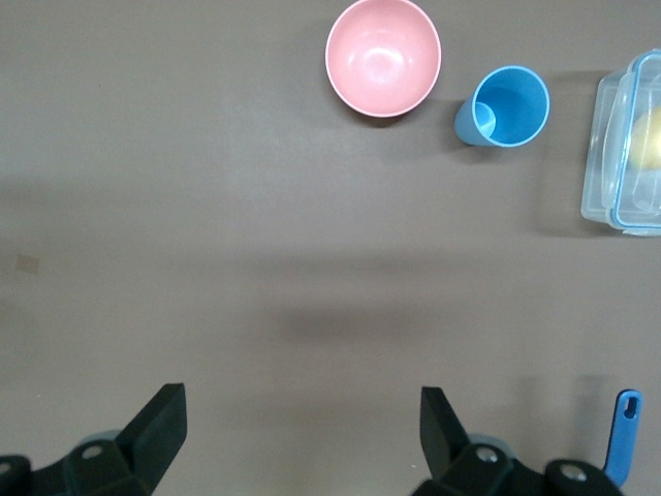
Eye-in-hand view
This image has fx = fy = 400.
<question>Guess how far point (x=579, y=218) is from the lens.</question>
<answer>54.6 cm</answer>
<question>What depth does the camera see point (x=297, y=75) at?</question>
<answer>51.5 cm</answer>
<question>Measure point (x=39, y=242) to point (x=629, y=189), straight line.</question>
<answer>77.1 cm</answer>
